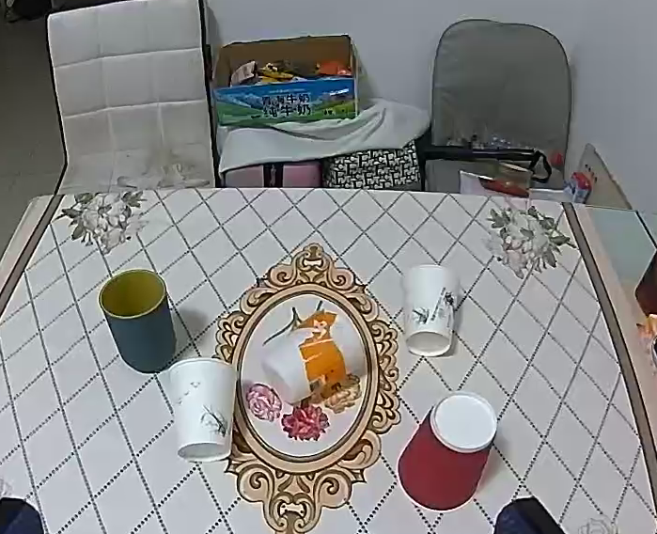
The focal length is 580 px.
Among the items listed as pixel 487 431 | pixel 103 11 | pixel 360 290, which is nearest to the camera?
pixel 487 431

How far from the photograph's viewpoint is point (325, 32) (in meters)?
1.460

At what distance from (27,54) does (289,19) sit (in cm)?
258.1

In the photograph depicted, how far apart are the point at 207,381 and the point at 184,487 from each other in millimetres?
111

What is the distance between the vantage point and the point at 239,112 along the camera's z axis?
136.3 centimetres

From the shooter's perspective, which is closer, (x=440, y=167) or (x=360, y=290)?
(x=360, y=290)

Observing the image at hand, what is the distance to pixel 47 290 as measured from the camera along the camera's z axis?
0.717 meters

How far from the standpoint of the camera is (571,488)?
21.69 inches

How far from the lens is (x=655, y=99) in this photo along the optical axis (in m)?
1.062

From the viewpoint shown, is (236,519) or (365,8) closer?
(236,519)

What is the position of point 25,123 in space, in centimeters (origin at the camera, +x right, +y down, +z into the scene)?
(-144.9, -74.3, 248.8)

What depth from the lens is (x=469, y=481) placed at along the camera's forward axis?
1.646 feet

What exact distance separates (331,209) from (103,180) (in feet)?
2.671

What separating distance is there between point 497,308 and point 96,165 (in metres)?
1.142

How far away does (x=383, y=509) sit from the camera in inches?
20.84

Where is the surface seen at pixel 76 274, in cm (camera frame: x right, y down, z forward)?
(-34.4, 0.5, 73.9)

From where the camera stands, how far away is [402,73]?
153.3 cm

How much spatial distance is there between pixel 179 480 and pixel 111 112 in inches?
44.67

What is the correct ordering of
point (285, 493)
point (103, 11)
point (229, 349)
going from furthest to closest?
point (103, 11) → point (229, 349) → point (285, 493)

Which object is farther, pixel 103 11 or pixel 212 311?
pixel 103 11

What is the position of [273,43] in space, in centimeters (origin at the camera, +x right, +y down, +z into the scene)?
(-13.6, -60.2, 146.4)

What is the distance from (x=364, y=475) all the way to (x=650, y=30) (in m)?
1.107

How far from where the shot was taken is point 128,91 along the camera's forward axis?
1373 mm
